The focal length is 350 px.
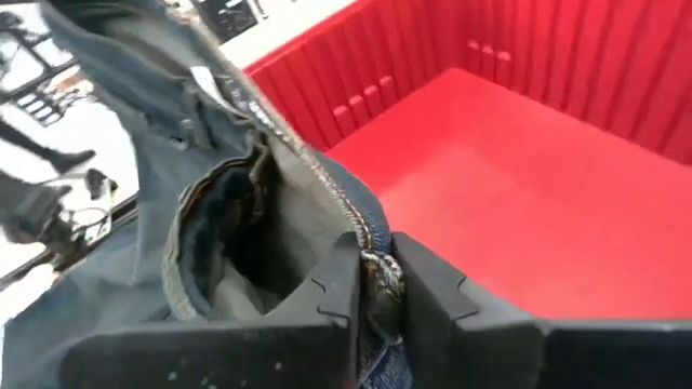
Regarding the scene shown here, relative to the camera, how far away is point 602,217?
40.0cm

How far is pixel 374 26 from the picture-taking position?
1.744 feet

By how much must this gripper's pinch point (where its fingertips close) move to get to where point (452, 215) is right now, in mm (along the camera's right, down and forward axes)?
(134, 9, 359)

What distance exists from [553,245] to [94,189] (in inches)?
34.97

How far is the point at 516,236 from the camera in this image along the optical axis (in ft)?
1.381

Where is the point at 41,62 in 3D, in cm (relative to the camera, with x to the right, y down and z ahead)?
(-153.1, -67.1, 174.9)

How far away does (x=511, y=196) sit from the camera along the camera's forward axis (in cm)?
45.7

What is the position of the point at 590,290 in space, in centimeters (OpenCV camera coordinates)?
(25.6, 9.9, 35.9)

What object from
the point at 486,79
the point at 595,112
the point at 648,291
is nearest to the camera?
the point at 648,291

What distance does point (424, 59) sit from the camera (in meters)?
0.617

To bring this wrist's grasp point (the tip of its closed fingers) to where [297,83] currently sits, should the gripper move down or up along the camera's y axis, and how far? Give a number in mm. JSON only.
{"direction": "up", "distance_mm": 184}

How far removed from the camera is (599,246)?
1.254 ft

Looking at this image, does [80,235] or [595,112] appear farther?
[80,235]

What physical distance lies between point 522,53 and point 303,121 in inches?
13.48

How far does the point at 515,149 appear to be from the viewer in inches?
19.65

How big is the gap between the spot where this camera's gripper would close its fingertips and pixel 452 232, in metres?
0.368

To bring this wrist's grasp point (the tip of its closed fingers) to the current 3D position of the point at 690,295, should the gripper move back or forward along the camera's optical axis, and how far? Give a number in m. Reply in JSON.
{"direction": "forward", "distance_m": 0.221}

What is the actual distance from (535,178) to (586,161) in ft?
0.217

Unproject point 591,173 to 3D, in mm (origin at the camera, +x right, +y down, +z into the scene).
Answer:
(312, -27, 438)

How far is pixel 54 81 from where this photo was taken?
1.803 meters

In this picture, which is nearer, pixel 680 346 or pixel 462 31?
pixel 680 346

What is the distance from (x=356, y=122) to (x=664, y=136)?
41.6cm

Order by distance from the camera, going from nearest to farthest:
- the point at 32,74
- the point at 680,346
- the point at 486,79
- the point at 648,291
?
the point at 680,346 → the point at 648,291 → the point at 486,79 → the point at 32,74

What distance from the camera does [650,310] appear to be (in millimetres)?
332

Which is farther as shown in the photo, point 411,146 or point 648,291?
point 411,146

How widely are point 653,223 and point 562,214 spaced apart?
0.085 metres

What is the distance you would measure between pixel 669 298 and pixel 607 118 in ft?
0.766
